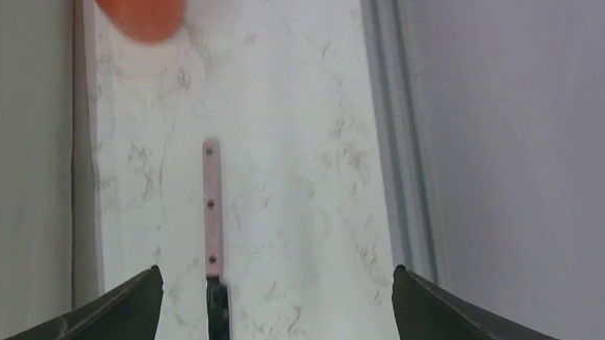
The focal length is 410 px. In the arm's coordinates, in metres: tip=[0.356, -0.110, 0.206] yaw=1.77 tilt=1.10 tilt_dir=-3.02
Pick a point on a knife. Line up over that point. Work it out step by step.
Knife: pixel (215, 289)
Spot straight below the gripper: (246, 302)
Error right in the picture ≈ -0.025 m
Error up in the picture ≈ 0.010 m
Picture right, in the arm's axes = (cos(yaw), sin(yaw)) = (cos(1.77), sin(1.77)) = (-0.198, 0.980)
Picture up, in the arm's axes = (-sin(yaw), cos(yaw)) = (-0.980, -0.198)
Move = error right · picture right + error up · picture up = -0.025 · (-0.198, 0.980) + 0.010 · (-0.980, -0.198) = (-0.005, -0.026) m
New position = tip + move = (0.356, -0.110) + (-0.005, -0.026) = (0.351, -0.136) m
Distance to move = √((-0.005)² + (-0.026)²) = 0.026 m
Already lined up (within 0.02 m)? 0.026 ≥ 0.02, so no
